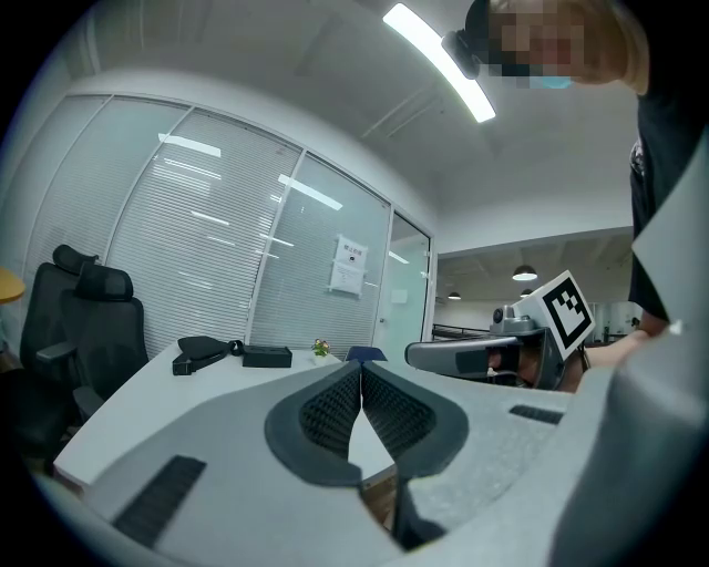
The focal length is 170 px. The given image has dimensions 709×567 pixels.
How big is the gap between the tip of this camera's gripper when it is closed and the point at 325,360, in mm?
894

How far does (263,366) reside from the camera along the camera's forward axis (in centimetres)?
69.3

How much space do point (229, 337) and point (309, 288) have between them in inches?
24.72

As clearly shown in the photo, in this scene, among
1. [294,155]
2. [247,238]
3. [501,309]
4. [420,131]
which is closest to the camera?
[501,309]

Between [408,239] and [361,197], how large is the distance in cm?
81.7

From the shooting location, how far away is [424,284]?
218.9 cm

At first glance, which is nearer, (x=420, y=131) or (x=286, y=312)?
(x=286, y=312)

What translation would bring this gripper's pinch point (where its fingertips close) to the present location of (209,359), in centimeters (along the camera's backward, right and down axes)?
(-45.6, -66.4, 29.8)

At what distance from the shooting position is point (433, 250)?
89.57 inches

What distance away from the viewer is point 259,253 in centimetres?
100.2

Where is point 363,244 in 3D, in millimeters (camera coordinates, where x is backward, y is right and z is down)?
(-1522, 70, -344)

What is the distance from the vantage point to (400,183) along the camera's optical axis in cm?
190.4

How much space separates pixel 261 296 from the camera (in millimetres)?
1008

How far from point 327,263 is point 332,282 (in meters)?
0.16

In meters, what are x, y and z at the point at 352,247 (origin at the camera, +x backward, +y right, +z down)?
(-1.443, -0.031, -0.296)

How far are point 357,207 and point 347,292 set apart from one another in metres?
0.81

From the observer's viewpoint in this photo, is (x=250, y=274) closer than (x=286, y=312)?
Yes

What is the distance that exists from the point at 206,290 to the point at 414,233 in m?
2.24

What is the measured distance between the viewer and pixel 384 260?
166.2cm

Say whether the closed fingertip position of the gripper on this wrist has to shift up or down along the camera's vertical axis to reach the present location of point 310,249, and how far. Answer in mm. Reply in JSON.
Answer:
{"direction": "up", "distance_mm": 292}

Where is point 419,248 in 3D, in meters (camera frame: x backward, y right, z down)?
(-2.161, 0.852, -0.443)

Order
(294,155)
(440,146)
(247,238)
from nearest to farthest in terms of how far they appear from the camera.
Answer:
(247,238) < (294,155) < (440,146)

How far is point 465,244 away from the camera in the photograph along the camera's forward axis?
78.32 inches

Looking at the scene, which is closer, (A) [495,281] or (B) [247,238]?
(B) [247,238]

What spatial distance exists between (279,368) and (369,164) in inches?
78.74

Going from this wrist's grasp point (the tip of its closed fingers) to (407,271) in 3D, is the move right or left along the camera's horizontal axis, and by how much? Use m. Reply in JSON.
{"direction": "right", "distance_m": 0.604}

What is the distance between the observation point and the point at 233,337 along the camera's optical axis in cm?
87.2
